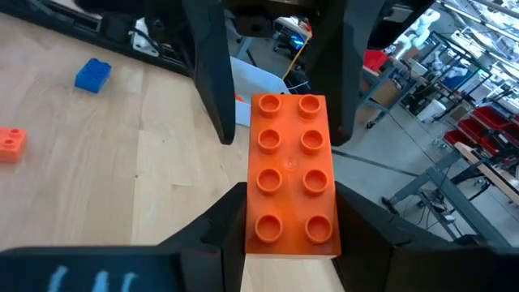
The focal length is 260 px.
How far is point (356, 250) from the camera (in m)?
0.075
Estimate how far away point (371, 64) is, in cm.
290.1
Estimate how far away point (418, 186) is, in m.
2.393
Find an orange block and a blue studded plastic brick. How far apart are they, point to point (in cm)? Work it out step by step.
Orange block: at (293, 224), depth ≈ 8.7 cm
Blue studded plastic brick: at (92, 75), depth ≈ 40.1 cm
Offset in the image plane ≈ 30.3 cm
Depth offset = 40.1 - 8.7 = 31.4 cm
Straight-line distance = sqrt(offset in the image plane^2 + depth offset^2) = sqrt(30.3^2 + 31.4^2) = 43.6 cm
